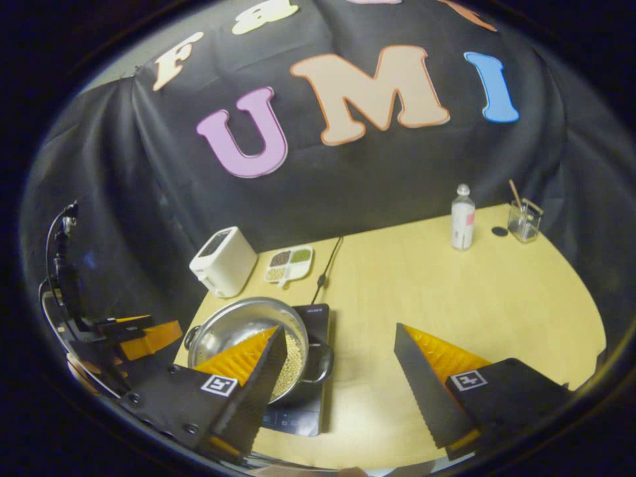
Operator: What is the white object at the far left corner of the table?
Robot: A white toaster
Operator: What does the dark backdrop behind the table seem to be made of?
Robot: It seems to be made of black fabric.
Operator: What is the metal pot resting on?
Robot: The pot is on a black, flat cooktop on the table.
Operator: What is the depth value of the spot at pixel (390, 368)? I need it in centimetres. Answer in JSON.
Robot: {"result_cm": 29.7}
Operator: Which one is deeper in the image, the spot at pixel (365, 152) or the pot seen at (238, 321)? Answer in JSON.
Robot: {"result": "spot at pixel (365, 152)"}
